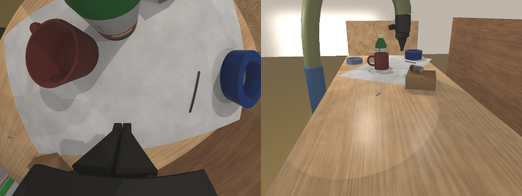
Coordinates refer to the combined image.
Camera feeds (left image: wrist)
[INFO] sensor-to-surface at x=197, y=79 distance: 17.8 cm.
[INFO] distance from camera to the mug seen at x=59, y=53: 16.2 cm.
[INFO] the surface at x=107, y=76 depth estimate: 18.0 cm.
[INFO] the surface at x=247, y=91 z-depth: 16.9 cm.
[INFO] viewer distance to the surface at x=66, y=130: 20.8 cm.
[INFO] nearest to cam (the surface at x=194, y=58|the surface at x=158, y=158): The surface at x=194, y=58.
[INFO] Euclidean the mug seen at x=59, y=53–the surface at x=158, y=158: 27.7 cm.
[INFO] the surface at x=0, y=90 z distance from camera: 18.0 cm.
